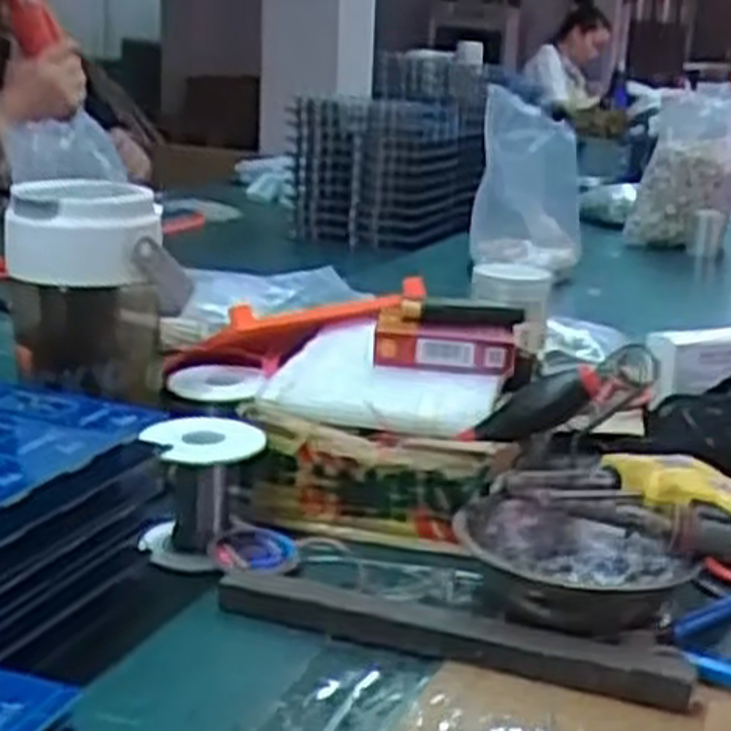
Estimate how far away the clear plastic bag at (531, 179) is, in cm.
141.7
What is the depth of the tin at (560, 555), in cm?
58.6
